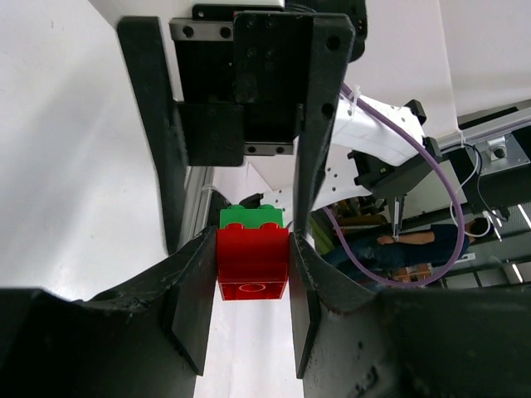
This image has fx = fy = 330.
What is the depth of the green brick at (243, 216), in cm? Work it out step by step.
Physical size ≈ 3.1 cm
Endpoints: (220, 217), (281, 215)
Size in the image = √((281 - 220)² + (217 - 215)²) = 61 px
Depth = focal length · physical size / size in the image = 330 · 3.1 / 61 = 16.8 cm
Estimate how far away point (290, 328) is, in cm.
87.4
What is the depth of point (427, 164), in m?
0.414
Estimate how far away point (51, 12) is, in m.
0.501
